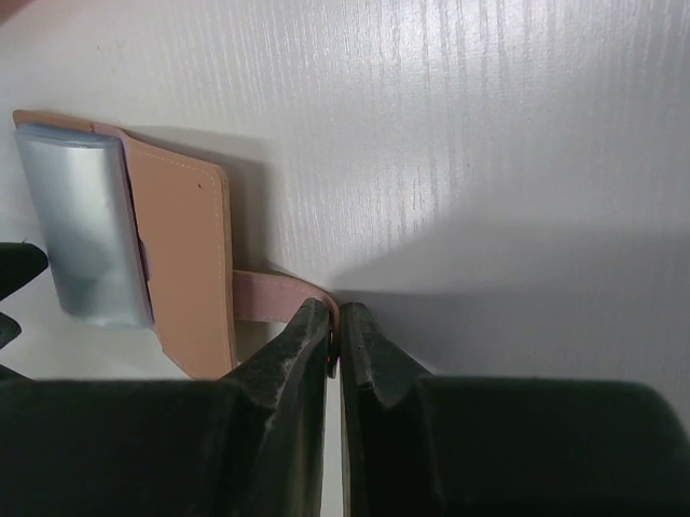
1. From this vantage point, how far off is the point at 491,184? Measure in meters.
0.118 meters
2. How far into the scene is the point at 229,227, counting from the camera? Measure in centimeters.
14.3 centimeters
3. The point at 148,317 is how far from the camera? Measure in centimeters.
20.1 centimeters
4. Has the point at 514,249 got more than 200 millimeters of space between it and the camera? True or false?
False
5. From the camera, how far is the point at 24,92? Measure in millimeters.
208 millimeters
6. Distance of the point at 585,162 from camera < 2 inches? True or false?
False
